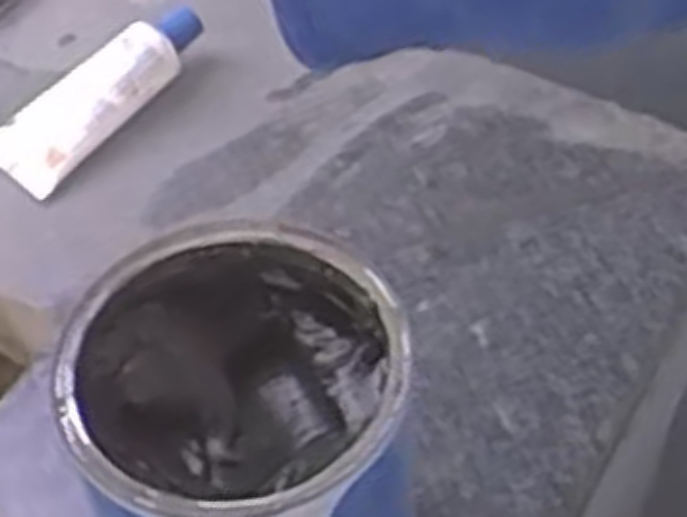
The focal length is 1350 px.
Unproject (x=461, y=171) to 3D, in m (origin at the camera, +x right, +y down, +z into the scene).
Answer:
(0.052, -0.039, 0.594)

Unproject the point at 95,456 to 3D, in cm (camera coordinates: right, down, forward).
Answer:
(-6.7, 5.4, 36.9)

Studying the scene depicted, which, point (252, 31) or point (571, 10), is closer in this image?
point (571, 10)

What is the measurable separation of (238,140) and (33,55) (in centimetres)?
11.5

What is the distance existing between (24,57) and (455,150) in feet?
0.69

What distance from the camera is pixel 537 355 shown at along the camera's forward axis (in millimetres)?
528

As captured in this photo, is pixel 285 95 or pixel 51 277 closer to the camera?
pixel 51 277

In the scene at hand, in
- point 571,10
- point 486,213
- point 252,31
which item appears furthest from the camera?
point 252,31

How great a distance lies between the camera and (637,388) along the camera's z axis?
517 mm

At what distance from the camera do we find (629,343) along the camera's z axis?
1.737 ft

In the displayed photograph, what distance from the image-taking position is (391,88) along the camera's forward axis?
61.9cm

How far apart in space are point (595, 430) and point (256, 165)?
0.630ft

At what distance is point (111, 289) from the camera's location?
40.8cm

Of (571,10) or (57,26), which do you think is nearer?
(571,10)

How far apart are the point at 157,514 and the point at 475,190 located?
0.891 feet

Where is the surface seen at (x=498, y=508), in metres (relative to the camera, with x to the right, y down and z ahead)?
(0.056, 0.090, 0.488)

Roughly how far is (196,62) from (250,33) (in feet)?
0.10

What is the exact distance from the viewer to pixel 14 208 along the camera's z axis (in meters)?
0.58

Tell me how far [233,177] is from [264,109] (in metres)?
0.04

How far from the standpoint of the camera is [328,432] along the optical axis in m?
0.41

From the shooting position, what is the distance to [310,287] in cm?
42.5

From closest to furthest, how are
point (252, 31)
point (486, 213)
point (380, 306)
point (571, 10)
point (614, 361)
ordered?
point (571, 10)
point (380, 306)
point (614, 361)
point (486, 213)
point (252, 31)

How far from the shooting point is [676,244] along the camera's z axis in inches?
22.21
